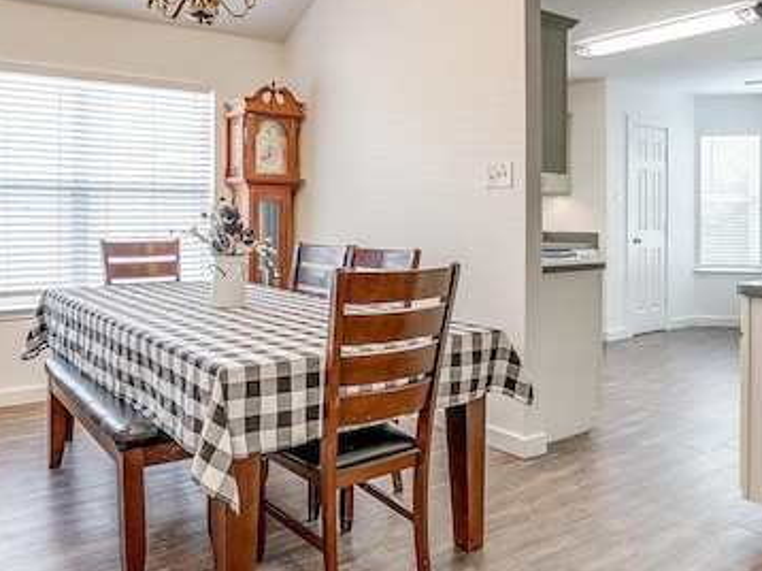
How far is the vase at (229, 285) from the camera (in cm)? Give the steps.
Endpoints: (230, 254), (226, 309)
Actual size ≈ 20.7 cm
Size in pixels = √((230 - 226)² + (309 - 254)²) = 55 px
Focal length ≈ 670 px
Depth = focal length · actual size / size in pixels = 670 · 20.7 / 55 = 252.2 cm
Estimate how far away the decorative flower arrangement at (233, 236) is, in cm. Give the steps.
Endpoints: (210, 206), (275, 273)
Actual size ≈ 35.4 cm
Size in pixels = √((275 - 210)² + (273 - 206)²) = 93 px
Depth = focal length · actual size / size in pixels = 670 · 35.4 / 93 = 255.0 cm
